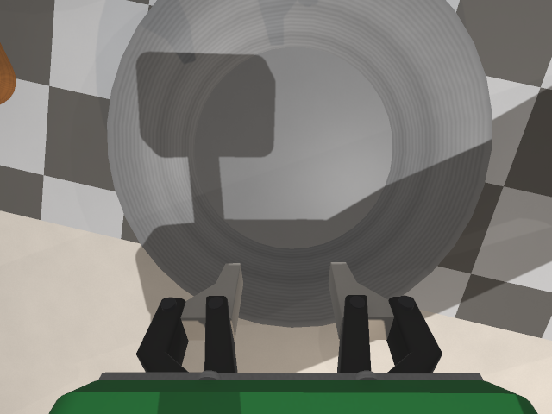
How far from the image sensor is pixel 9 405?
204 millimetres

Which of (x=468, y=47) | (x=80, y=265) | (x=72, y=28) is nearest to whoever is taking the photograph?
(x=468, y=47)

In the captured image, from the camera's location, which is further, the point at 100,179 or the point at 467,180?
the point at 100,179

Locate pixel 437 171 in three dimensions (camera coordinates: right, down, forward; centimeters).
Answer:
(8.2, -1.8, 14.3)

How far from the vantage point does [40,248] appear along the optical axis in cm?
18.0

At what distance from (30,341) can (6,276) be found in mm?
48

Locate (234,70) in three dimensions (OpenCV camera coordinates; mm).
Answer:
(-22, -72, 149)

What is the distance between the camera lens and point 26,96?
6.42 inches

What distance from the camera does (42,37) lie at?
15.7 cm

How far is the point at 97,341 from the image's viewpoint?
0.621ft

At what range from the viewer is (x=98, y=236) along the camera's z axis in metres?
0.176

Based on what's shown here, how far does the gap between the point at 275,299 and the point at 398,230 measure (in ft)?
0.253

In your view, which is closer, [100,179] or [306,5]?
[306,5]

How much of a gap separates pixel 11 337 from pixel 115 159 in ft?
0.516

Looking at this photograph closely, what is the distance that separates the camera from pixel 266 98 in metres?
0.150

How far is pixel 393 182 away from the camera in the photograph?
15.2 centimetres

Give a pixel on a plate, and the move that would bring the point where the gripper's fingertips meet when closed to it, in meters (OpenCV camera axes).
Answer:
(299, 145), offset (0.009, -0.060, 0.043)

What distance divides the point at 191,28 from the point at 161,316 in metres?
0.132
